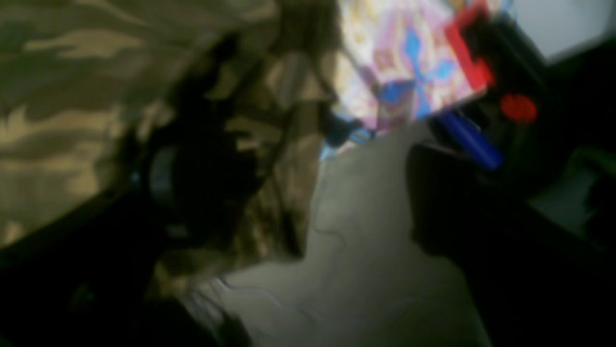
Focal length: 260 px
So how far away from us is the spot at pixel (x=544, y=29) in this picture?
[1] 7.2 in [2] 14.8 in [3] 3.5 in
1
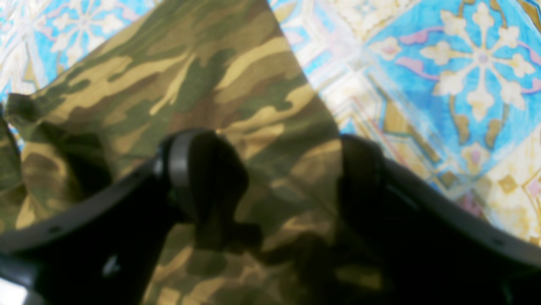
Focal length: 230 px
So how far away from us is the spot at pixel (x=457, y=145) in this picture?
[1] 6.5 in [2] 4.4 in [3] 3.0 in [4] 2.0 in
2
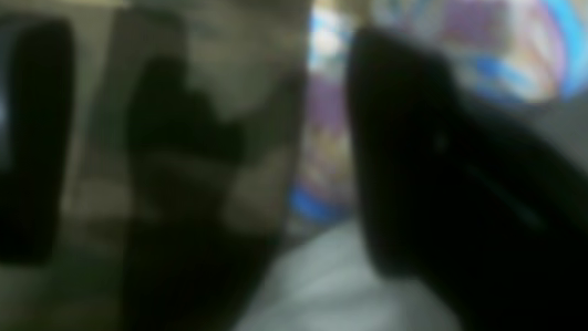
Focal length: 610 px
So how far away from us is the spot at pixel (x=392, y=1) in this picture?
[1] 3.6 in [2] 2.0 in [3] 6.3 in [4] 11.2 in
3
